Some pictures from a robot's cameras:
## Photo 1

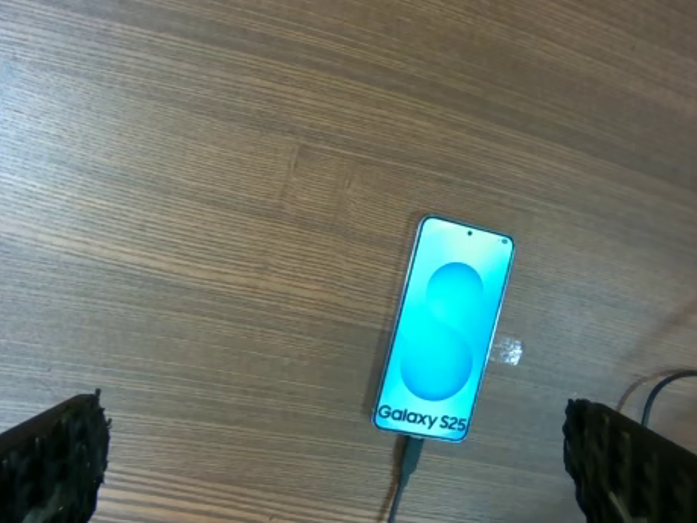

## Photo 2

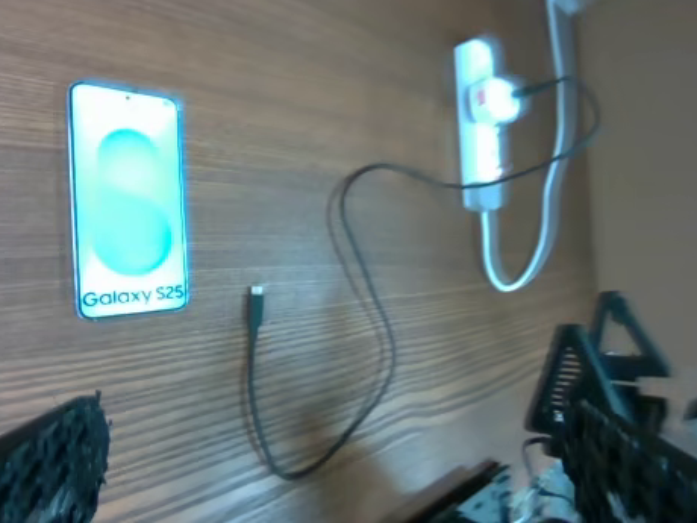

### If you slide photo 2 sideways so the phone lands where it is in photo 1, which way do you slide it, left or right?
right

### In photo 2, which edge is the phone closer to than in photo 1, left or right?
left

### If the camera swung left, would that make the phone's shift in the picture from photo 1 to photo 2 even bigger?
no

